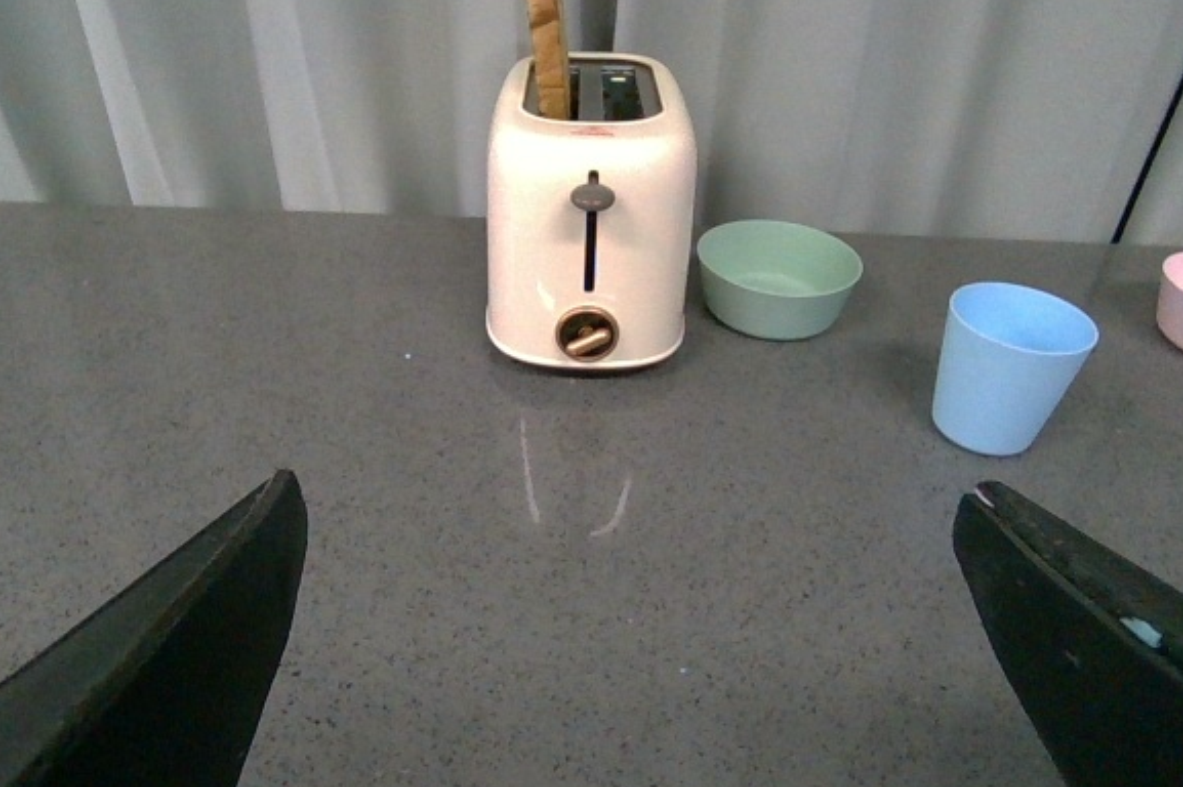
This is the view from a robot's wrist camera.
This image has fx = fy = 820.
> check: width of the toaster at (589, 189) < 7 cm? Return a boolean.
False
